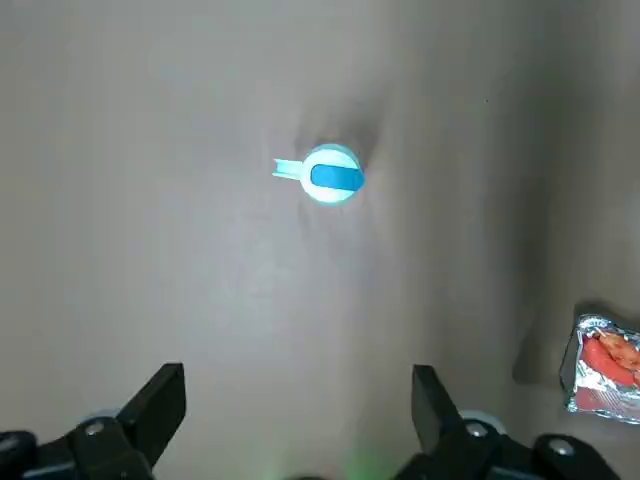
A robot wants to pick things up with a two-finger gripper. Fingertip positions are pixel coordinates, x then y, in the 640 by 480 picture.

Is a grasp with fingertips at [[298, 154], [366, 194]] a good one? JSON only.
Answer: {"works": true}

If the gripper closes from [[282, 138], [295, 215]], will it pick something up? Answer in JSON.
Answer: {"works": false, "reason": "misses"}

